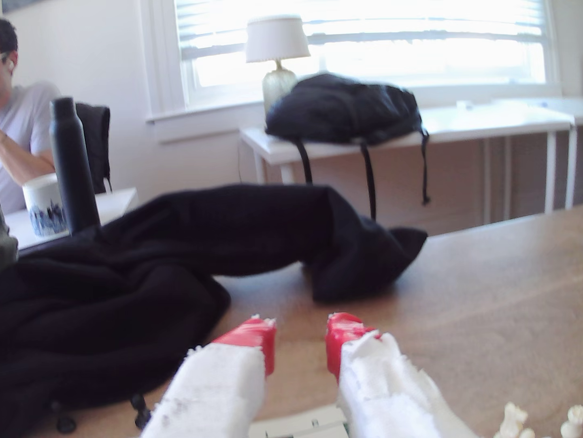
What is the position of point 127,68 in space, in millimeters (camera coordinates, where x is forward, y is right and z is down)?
(1884, -673, -625)

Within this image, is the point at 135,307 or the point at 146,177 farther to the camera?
the point at 146,177

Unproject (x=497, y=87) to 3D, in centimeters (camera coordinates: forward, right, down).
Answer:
(224.4, 104.4, -66.7)

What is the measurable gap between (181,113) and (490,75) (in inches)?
59.82

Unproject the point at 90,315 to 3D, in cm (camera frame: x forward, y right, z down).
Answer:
(37.4, -16.4, 7.8)

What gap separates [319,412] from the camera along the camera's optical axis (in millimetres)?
353

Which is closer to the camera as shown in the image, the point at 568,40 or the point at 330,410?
the point at 330,410

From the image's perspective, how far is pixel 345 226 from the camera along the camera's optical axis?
1.683 feet

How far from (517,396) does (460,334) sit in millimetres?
105

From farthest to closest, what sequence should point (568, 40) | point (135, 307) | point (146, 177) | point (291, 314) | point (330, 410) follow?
1. point (568, 40)
2. point (146, 177)
3. point (291, 314)
4. point (135, 307)
5. point (330, 410)

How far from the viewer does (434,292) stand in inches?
20.24

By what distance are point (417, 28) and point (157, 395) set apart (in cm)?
213.9

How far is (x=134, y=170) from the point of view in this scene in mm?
2013

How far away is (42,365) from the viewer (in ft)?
1.091

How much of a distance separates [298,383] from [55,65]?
190.2 cm

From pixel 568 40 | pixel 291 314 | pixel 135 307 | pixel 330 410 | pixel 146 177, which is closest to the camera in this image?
pixel 330 410

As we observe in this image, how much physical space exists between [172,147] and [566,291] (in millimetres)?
1780

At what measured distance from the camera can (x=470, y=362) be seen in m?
0.386

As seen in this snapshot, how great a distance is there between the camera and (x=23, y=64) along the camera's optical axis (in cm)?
176.1

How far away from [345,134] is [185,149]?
2.472 feet

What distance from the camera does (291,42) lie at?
1711 millimetres

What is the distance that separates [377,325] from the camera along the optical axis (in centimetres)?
46.4

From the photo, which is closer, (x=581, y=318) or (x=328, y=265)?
(x=581, y=318)
